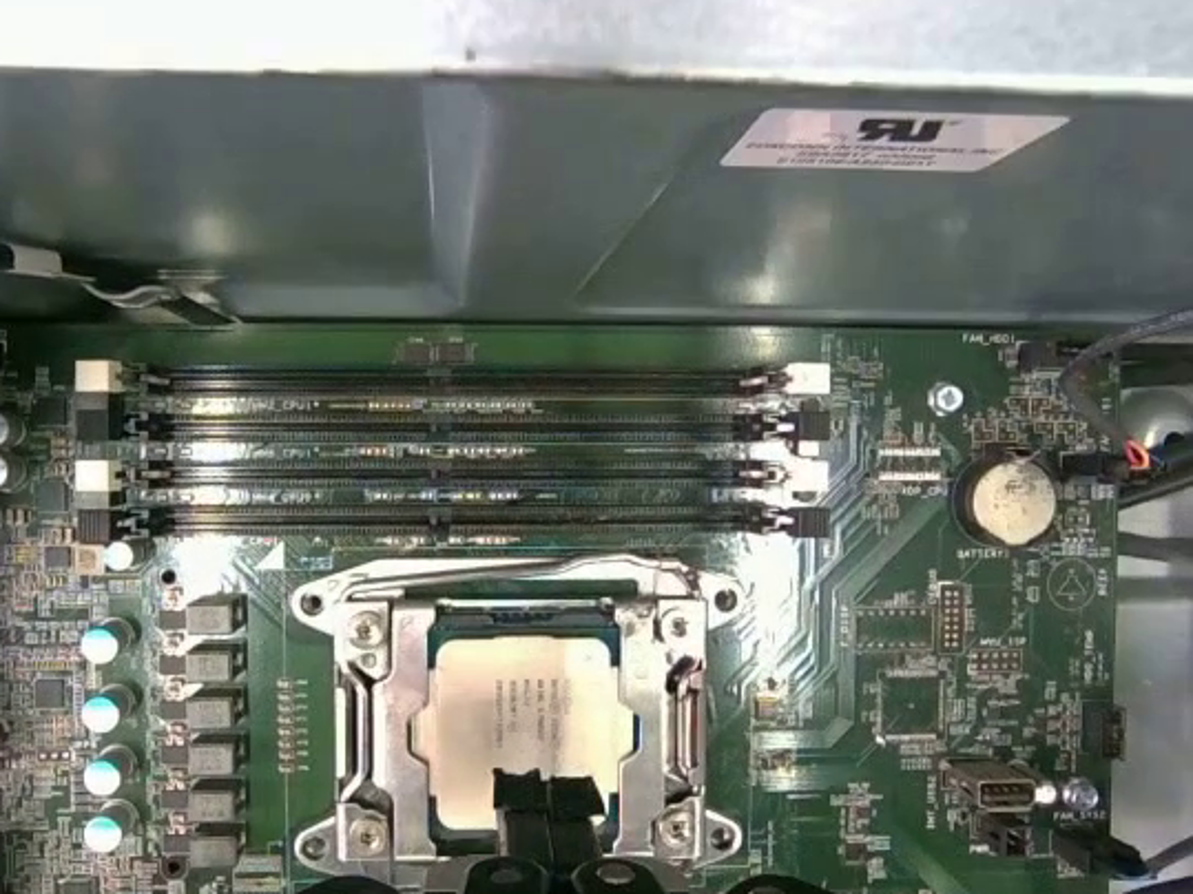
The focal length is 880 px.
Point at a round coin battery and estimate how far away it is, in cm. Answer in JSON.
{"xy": [1003, 501], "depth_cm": 20.1}
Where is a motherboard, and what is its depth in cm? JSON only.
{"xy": [893, 700], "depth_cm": 20.8}
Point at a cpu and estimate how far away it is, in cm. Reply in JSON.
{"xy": [516, 715], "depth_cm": 19.4}
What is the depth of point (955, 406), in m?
0.20
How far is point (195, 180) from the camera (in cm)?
11.1
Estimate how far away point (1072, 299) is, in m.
0.18
